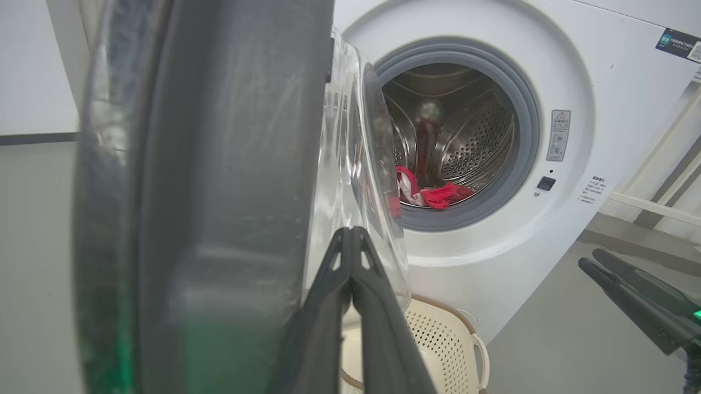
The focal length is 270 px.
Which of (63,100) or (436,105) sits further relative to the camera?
(63,100)

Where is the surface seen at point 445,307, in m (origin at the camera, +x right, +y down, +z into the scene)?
(0.224, 0.220, 0.623)

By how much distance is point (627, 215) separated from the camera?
145.2cm

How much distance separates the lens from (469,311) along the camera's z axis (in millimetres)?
633

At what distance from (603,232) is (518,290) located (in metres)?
1.157

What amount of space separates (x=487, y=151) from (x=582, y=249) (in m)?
0.884

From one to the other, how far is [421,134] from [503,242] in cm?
42.7

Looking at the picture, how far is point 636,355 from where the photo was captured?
0.775 m

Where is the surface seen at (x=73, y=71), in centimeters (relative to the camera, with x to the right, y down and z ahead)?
(-122.6, -63.7, 109.9)

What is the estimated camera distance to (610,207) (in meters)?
1.426

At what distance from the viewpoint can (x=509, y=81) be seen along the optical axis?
39.3 cm

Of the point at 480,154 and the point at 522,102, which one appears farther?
the point at 480,154

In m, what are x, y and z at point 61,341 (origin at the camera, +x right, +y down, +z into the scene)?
(-0.607, 0.266, 0.524)

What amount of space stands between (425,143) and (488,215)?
1.259ft

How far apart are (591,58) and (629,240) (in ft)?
4.792

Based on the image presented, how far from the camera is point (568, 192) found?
448 millimetres

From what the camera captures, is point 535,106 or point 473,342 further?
point 473,342

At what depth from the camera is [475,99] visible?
714mm

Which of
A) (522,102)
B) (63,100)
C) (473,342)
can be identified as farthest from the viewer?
(63,100)

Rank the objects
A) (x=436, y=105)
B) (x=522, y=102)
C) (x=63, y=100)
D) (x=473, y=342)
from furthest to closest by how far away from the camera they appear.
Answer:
(x=63, y=100)
(x=436, y=105)
(x=473, y=342)
(x=522, y=102)

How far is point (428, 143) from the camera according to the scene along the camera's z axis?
2.708ft

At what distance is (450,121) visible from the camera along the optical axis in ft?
2.533

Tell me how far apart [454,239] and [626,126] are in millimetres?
327
